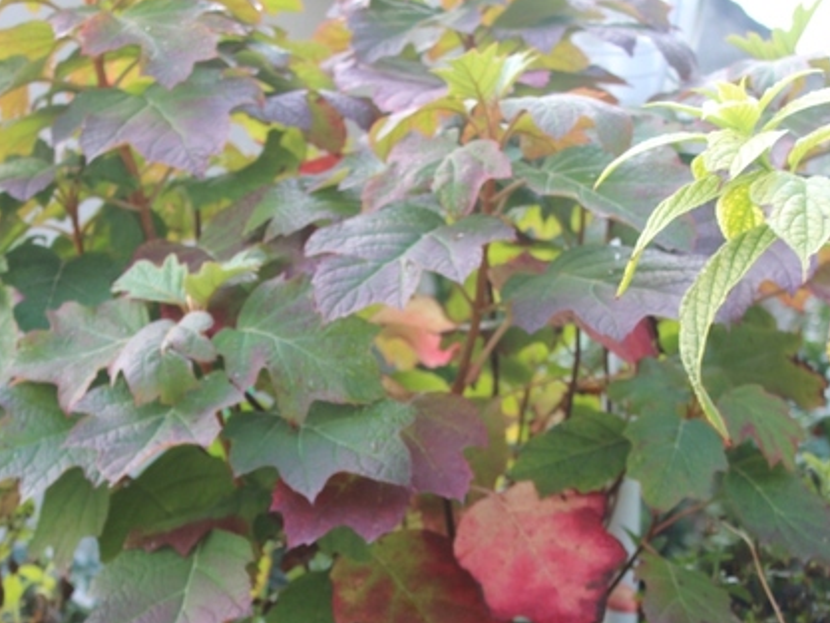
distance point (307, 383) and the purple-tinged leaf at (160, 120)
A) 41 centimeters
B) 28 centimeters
B
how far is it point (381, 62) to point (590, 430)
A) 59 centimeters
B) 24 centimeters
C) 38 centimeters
C
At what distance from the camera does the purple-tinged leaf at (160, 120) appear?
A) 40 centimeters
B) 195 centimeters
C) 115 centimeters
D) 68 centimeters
B
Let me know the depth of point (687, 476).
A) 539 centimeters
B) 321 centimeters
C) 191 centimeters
C
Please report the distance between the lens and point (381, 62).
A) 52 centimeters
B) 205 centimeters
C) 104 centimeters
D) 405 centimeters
B
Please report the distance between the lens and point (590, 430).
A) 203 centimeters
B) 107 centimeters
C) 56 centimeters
A
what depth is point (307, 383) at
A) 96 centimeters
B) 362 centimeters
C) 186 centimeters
C
